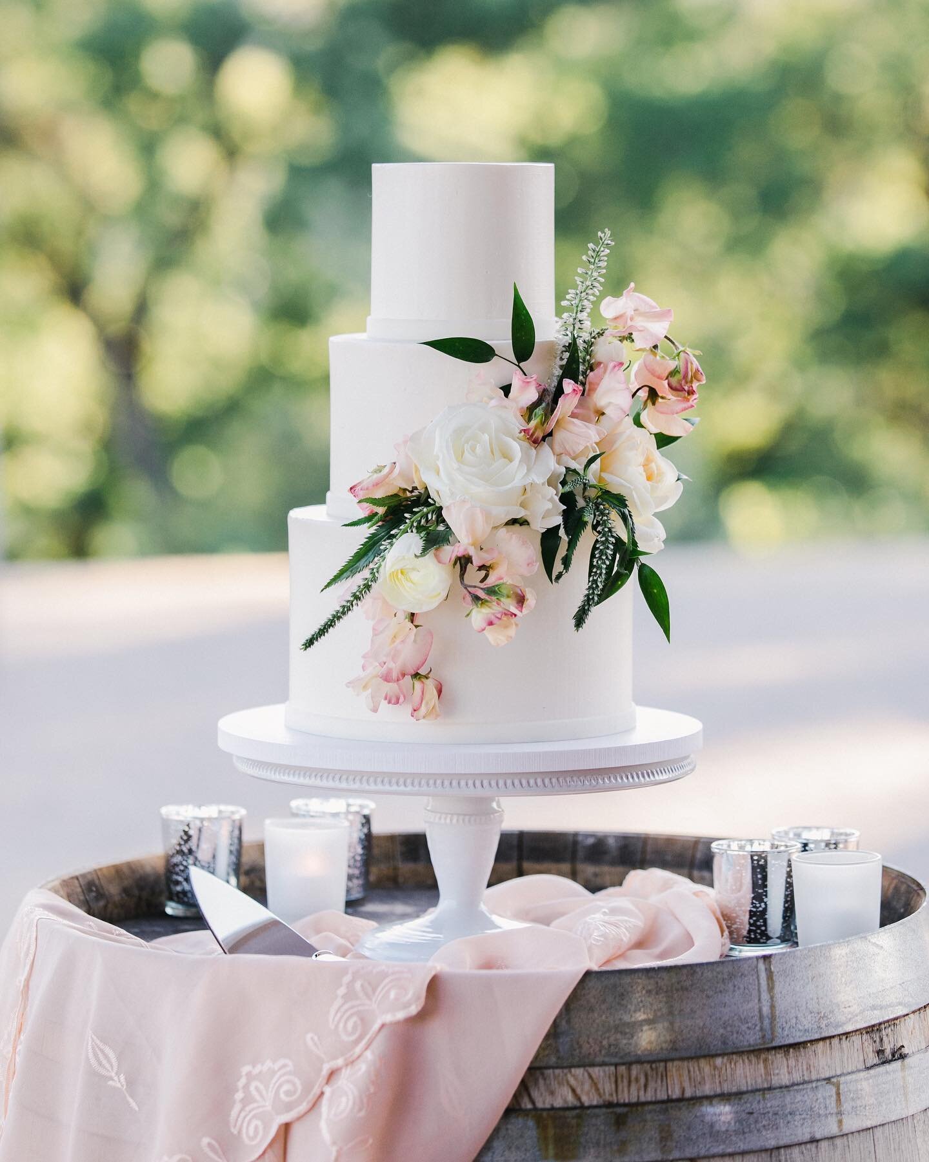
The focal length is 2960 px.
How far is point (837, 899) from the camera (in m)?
1.928
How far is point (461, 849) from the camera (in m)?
1.894
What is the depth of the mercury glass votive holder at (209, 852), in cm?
212.3
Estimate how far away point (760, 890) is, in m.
2.001
